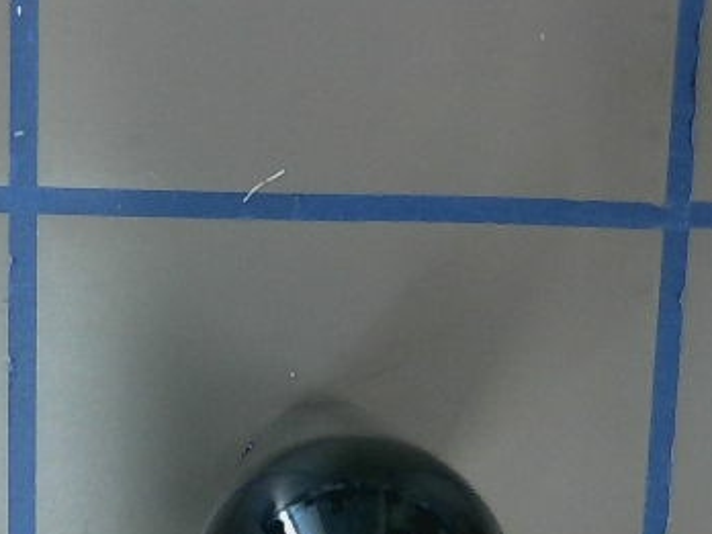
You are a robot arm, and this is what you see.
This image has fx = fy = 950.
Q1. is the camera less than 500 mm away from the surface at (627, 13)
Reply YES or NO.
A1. YES.

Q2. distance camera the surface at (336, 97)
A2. Approx. 13.7 in.

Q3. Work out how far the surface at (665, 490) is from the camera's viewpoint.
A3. Approx. 14.6 in.

